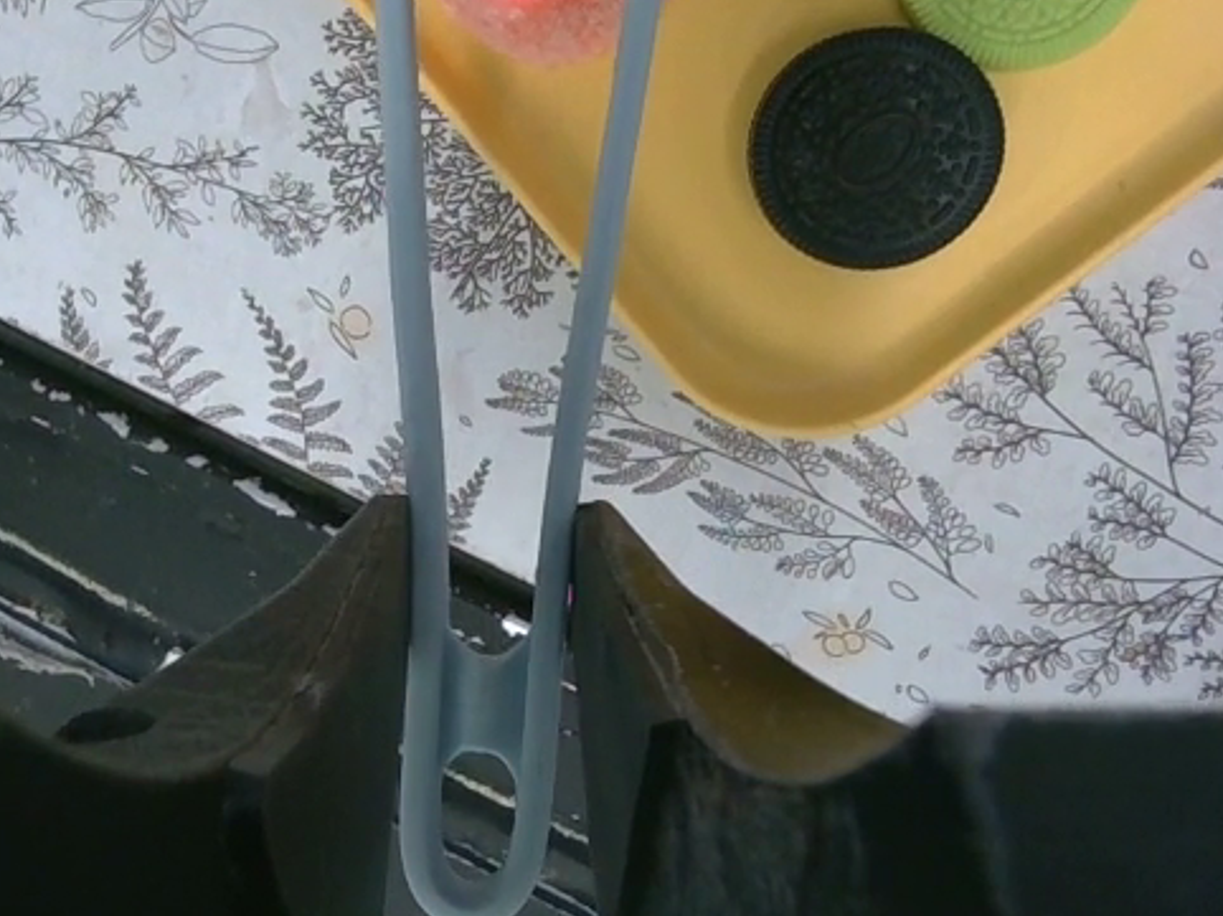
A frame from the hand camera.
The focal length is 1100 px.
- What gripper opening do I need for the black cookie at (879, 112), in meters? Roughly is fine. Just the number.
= 0.05
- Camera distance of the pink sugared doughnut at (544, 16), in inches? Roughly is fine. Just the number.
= 8
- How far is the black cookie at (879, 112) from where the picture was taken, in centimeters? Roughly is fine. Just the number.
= 20
